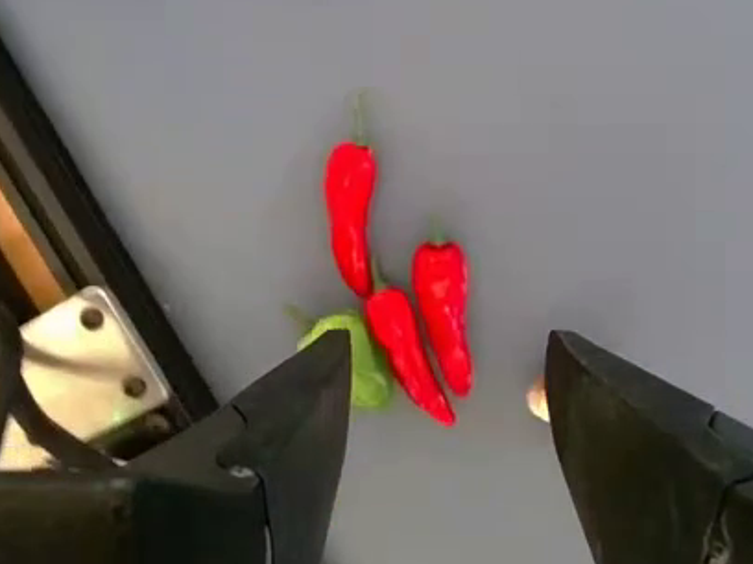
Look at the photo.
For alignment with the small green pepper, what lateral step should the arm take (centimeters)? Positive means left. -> 1.4
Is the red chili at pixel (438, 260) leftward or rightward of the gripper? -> right
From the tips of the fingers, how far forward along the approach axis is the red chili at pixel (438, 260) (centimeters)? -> 10.1
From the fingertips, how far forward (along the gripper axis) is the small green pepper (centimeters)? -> 10.1
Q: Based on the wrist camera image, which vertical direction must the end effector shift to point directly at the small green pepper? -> down
